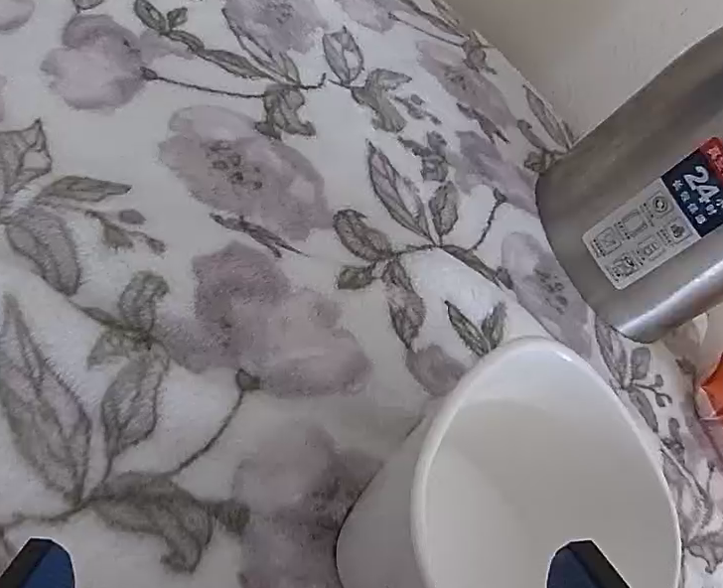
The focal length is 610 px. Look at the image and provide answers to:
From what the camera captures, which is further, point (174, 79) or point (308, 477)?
point (174, 79)

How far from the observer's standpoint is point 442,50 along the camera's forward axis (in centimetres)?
39.0

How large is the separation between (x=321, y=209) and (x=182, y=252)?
6.9cm

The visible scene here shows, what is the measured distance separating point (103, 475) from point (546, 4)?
17.29 inches

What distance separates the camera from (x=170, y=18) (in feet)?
0.884

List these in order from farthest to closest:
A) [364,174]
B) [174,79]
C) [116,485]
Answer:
1. [364,174]
2. [174,79]
3. [116,485]

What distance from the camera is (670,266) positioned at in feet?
0.963

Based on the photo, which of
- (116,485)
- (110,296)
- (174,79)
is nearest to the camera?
(116,485)

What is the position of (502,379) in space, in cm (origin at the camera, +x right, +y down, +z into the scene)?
(4.3, 2.5, 18.1)

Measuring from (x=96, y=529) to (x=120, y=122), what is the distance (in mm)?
155

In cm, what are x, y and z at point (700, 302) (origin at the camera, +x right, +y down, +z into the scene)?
(19.4, -0.1, 31.0)

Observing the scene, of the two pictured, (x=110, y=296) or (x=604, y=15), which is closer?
(x=110, y=296)

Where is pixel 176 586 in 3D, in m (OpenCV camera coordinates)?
(-0.051, 0.081, 0.151)

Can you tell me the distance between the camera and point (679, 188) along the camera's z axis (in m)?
0.272

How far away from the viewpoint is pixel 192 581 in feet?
0.507

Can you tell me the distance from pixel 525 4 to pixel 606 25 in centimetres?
6.4

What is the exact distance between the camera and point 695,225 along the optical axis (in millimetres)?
273

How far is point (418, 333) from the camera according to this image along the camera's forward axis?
24.4 cm

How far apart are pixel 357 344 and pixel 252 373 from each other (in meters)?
0.045

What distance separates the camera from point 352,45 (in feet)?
1.097

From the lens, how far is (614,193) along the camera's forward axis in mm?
302

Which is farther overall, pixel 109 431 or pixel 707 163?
pixel 707 163
